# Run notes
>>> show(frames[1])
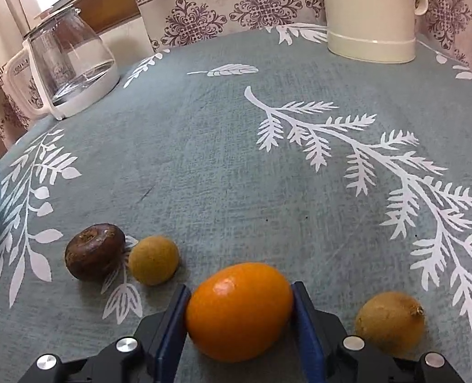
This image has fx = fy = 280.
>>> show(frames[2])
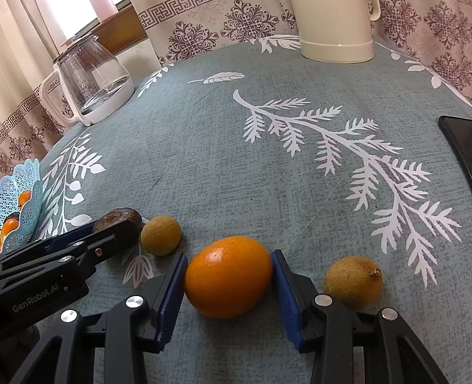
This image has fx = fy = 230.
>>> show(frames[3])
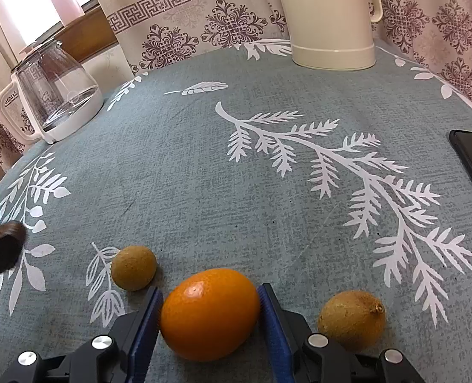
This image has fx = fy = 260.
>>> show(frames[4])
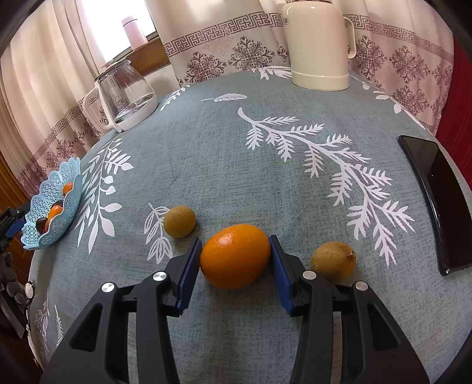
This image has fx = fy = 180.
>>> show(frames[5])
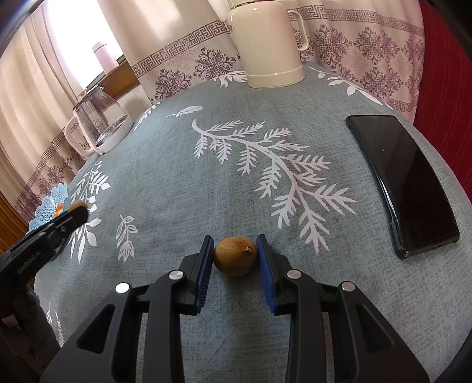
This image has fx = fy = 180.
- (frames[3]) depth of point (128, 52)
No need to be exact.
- 49 centimeters
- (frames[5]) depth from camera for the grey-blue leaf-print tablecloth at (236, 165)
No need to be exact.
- 18 centimeters
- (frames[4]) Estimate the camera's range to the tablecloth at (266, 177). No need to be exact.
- 16 centimeters
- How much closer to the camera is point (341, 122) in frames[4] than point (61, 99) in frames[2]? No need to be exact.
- 35 centimeters
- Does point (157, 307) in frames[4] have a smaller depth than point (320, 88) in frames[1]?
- yes
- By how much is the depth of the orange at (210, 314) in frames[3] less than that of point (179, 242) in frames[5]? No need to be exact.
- 6 centimeters
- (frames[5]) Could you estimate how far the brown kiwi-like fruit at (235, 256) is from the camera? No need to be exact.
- 10 centimeters
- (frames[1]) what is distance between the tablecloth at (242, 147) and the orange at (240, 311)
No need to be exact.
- 14 centimeters
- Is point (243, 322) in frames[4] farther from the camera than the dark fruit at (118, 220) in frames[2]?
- no
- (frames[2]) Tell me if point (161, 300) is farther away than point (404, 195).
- no
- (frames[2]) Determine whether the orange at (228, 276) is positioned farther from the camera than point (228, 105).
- no
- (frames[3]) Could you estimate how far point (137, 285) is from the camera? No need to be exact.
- 13 centimeters
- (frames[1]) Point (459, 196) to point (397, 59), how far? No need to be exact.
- 23 centimeters
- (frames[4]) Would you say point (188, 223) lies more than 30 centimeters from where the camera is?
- no
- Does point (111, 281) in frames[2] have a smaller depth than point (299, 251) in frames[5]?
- no
